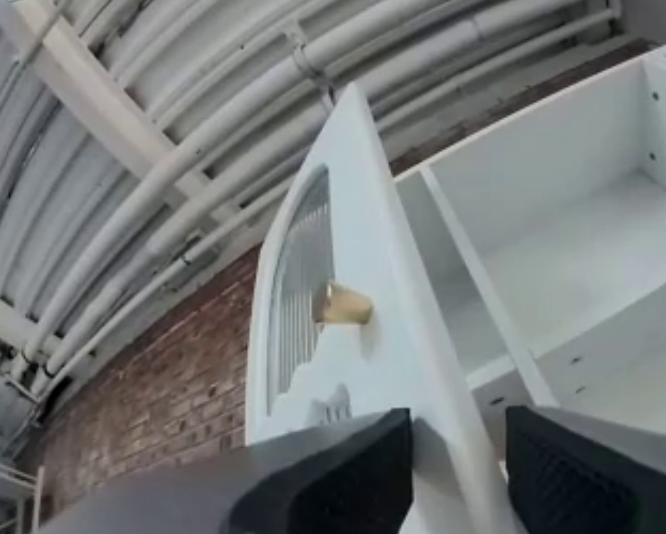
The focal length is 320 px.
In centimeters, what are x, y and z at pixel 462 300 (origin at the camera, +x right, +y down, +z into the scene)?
(21.9, 6.0, 52.7)

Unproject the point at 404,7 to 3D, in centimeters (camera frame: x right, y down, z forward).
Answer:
(13.9, -70.8, 72.8)

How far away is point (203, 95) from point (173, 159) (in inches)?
16.12

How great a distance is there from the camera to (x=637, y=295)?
16.9 centimetres

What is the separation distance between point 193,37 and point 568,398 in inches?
62.43

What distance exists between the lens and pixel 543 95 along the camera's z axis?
2.724ft

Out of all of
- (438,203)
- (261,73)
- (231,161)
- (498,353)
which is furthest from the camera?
(231,161)

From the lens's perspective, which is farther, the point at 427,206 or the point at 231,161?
the point at 231,161

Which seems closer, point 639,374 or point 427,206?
point 639,374

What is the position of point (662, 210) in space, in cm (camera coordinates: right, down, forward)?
(55.0, -9.8, 35.3)

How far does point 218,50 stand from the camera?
3.833 feet

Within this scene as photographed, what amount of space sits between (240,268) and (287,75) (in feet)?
2.433

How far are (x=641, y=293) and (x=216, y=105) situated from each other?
1539mm

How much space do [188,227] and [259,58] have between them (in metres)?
0.688

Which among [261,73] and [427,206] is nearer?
[427,206]

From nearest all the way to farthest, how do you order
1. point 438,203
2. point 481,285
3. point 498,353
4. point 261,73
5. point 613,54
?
1. point 481,285
2. point 438,203
3. point 498,353
4. point 613,54
5. point 261,73

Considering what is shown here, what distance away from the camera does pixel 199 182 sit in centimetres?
145.1

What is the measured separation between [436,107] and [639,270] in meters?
0.864

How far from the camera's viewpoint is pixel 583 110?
35.2 cm

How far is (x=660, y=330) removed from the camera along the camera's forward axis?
22.4 cm

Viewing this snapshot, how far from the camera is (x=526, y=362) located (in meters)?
0.207

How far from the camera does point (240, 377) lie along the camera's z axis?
962 millimetres

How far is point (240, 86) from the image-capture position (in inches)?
50.24
